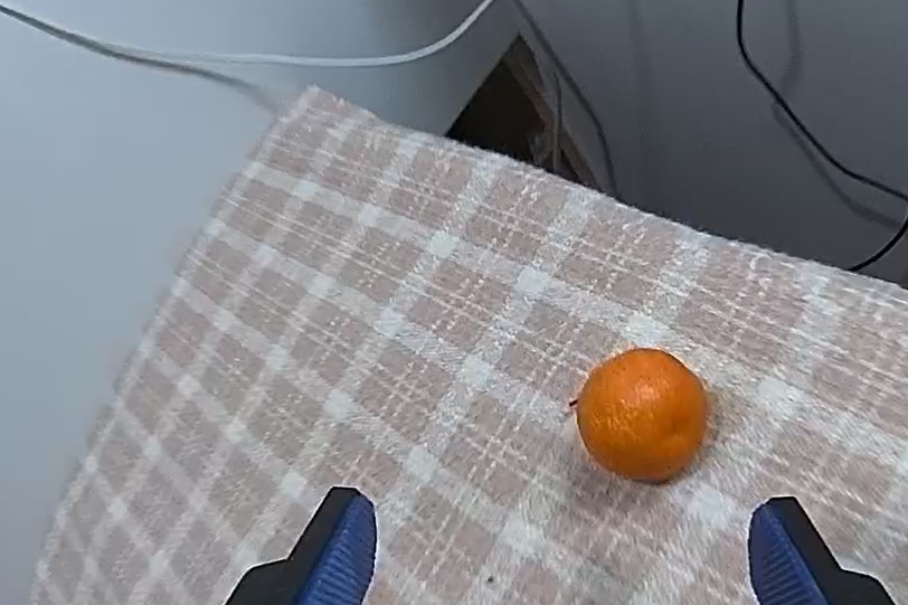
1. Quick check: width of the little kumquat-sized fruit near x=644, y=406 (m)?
0.037 meters
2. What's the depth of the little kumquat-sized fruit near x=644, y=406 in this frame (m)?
0.182 meters
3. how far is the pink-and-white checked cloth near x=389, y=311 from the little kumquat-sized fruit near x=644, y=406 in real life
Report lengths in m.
0.130 meters
